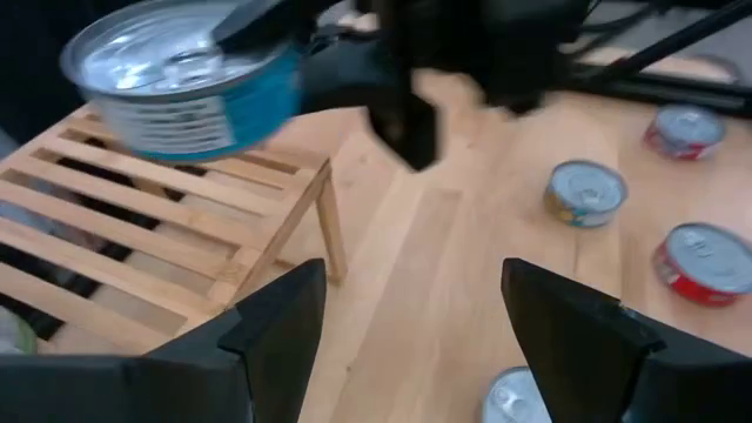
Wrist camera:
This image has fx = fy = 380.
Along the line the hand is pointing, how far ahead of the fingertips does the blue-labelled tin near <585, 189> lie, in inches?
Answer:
13.3 in
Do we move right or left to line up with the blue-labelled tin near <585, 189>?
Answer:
Right
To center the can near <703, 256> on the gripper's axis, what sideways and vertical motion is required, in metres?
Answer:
0.320 m right, 0.115 m down
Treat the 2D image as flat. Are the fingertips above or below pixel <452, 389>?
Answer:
Above
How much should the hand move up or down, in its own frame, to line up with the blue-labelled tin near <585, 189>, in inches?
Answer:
2.7 in down
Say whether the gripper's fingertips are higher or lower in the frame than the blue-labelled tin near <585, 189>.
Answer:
Lower
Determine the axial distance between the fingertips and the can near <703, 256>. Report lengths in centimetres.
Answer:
25.1 cm
